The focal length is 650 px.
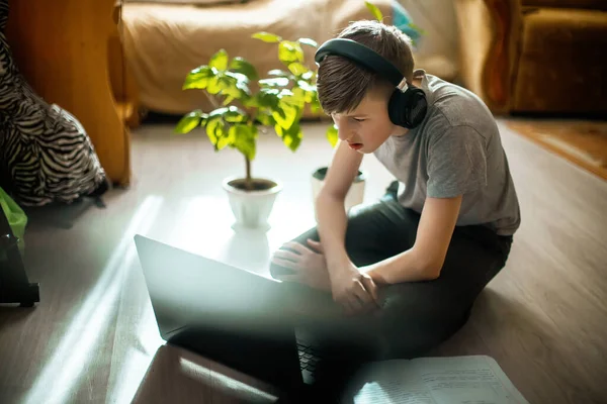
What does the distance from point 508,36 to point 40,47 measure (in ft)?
6.77

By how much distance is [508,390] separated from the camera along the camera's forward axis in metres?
1.17

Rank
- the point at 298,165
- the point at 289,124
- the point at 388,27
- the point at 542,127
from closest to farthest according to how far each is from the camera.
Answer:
the point at 388,27
the point at 289,124
the point at 298,165
the point at 542,127

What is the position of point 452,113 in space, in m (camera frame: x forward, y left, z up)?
(1.17, -0.27, 0.16)

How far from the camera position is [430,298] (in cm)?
124

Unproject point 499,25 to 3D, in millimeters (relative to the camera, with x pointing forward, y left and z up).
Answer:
(2977, -892, 804)

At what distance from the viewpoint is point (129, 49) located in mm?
2682

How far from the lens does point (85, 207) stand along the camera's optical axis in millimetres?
1944

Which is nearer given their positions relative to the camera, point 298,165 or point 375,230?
point 375,230

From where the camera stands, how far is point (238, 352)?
4.12 ft

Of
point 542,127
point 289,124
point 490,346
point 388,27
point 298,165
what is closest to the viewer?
point 388,27

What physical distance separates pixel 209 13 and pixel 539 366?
210 centimetres

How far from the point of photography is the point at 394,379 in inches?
46.1

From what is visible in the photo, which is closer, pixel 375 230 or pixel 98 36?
pixel 375 230

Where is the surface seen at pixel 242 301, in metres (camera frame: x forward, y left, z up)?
(1.17, 0.11, -0.18)

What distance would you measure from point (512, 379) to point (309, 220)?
0.82m

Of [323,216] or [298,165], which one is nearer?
[323,216]

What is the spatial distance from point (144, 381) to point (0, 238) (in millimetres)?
459

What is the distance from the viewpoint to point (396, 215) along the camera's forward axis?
148cm

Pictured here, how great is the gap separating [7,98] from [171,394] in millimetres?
1034

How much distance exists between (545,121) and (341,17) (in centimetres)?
109

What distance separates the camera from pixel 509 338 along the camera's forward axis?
4.58 feet

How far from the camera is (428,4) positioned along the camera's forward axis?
3422 millimetres
